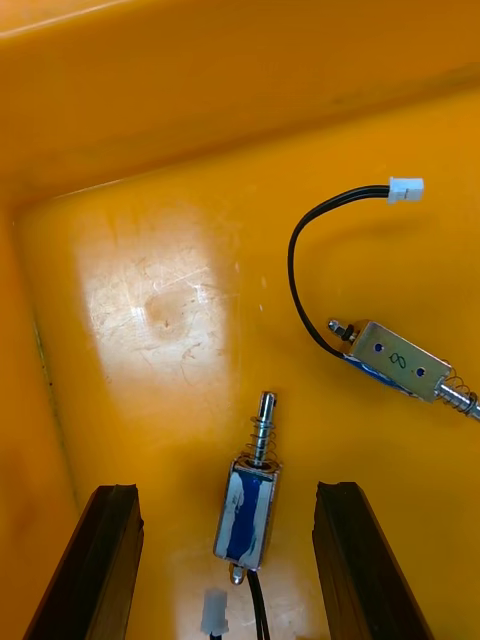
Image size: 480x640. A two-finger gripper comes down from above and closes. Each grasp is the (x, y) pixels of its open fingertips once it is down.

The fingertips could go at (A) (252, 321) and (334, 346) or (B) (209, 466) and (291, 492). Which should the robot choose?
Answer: B

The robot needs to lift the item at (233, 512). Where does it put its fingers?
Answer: [[195, 465], [306, 495]]

